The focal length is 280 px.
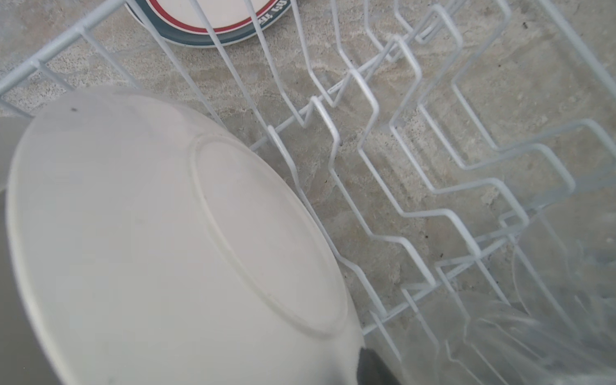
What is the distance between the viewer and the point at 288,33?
241mm

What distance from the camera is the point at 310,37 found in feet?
0.79

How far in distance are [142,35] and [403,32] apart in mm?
226

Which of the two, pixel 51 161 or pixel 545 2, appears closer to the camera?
pixel 51 161

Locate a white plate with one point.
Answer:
[167, 238]

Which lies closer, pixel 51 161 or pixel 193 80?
pixel 51 161

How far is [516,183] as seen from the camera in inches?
8.74

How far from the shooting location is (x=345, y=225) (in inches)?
8.64

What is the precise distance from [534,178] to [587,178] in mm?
35

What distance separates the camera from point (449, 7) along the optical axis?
0.24 meters

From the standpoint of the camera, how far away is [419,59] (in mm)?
237

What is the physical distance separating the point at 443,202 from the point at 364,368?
0.542 ft

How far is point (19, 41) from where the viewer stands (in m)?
0.25

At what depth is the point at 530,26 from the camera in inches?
9.41

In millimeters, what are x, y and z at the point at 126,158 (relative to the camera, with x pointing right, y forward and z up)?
(-56, 81, 10)

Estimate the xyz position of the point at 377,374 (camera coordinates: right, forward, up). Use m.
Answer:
(0.019, 0.077, -0.048)

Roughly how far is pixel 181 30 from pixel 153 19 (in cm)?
2.9
